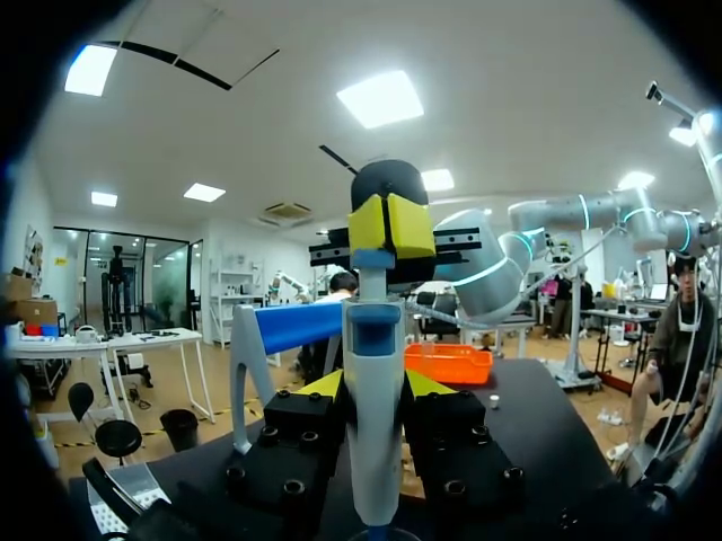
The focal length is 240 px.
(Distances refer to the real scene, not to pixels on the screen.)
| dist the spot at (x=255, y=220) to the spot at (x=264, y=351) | 509 cm |
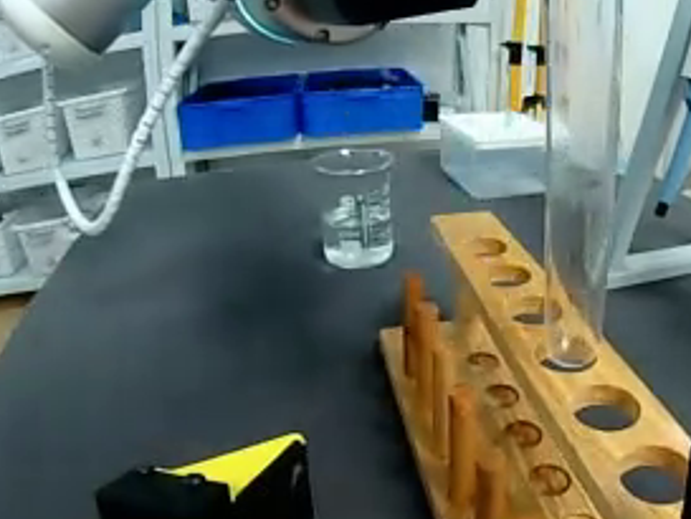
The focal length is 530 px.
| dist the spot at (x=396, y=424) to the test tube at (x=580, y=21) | 21 cm |
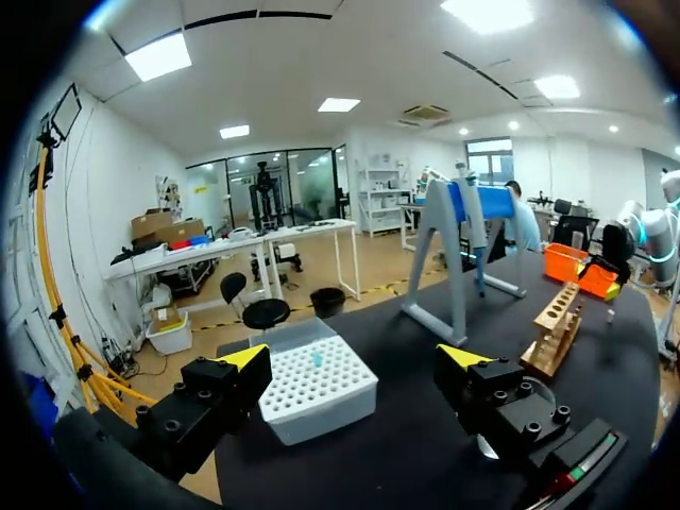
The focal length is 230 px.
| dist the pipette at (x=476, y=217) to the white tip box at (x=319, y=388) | 33 cm |
